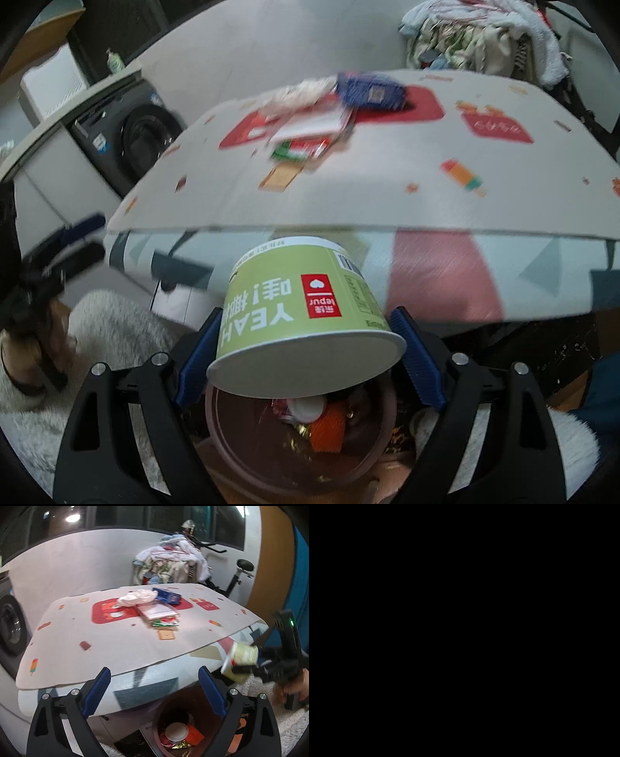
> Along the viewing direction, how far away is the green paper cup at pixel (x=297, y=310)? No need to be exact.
7 centimetres
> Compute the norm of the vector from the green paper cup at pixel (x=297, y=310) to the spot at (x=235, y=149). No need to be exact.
35 centimetres
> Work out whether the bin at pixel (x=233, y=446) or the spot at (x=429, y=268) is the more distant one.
The bin at pixel (x=233, y=446)
